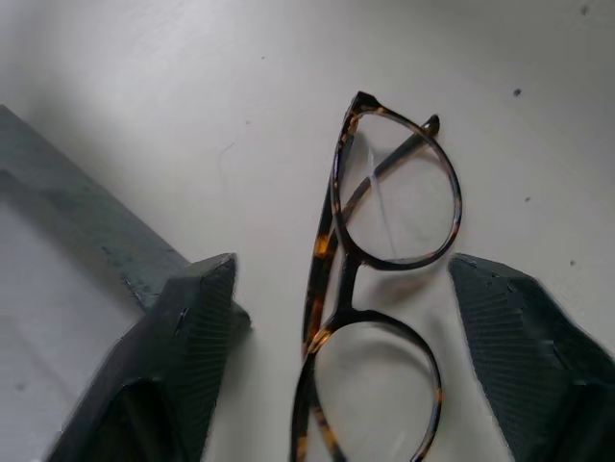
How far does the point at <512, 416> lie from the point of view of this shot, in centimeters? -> 7.3
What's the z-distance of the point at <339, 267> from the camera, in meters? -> 0.127
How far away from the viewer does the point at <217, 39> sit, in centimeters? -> 16.1
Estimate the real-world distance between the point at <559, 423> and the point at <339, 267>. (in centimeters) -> 7.5
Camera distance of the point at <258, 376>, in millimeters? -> 124
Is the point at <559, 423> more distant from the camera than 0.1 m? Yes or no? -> no
